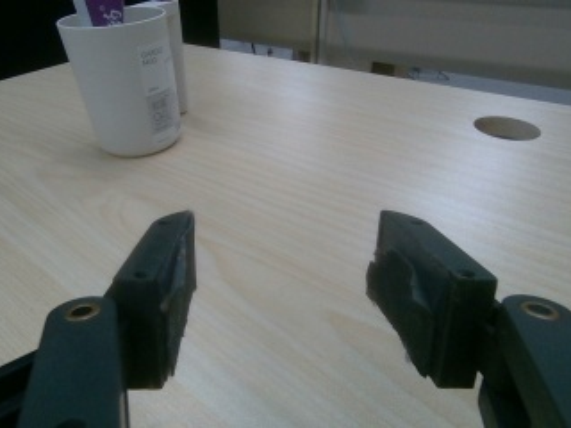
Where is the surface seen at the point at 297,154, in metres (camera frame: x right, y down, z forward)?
(0.008, -0.046, 0.302)

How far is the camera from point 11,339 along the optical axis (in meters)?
0.163

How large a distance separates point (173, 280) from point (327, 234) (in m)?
0.155

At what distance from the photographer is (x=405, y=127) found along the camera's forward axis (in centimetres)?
34.1

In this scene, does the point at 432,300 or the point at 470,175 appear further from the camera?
the point at 470,175

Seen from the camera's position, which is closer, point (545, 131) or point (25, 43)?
point (545, 131)

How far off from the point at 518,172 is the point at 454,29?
134.6 cm

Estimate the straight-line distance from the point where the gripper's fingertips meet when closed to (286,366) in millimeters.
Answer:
71

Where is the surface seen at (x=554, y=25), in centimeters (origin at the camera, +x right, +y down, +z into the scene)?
(81.1, -57.2, 124.9)

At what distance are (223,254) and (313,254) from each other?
0.048m

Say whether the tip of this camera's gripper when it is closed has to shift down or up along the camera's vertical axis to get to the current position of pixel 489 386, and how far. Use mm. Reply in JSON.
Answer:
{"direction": "down", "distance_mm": 24}

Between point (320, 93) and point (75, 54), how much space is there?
0.242m

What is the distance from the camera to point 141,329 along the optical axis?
0.068 meters

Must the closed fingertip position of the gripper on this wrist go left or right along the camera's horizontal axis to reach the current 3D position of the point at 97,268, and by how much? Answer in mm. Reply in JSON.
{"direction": "left", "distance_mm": 100}

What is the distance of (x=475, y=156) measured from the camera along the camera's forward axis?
0.301 meters

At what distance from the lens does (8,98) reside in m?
0.412

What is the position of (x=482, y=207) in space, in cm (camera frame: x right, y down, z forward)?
(11.9, -0.4, 24.6)

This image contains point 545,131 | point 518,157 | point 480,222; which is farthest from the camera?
point 545,131

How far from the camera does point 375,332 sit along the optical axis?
0.563 feet

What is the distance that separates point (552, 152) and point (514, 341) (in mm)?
295

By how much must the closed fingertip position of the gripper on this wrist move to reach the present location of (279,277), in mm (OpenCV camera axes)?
(-2, 25, 84)

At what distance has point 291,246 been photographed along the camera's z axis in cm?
21.5

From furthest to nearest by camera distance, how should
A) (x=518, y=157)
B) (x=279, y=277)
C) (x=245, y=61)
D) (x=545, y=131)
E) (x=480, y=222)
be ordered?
1. (x=245, y=61)
2. (x=545, y=131)
3. (x=518, y=157)
4. (x=480, y=222)
5. (x=279, y=277)

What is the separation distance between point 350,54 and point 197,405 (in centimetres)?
171.9

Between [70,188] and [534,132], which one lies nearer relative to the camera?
[70,188]

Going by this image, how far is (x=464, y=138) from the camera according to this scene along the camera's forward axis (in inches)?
12.81

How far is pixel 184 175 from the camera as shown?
27.7 centimetres
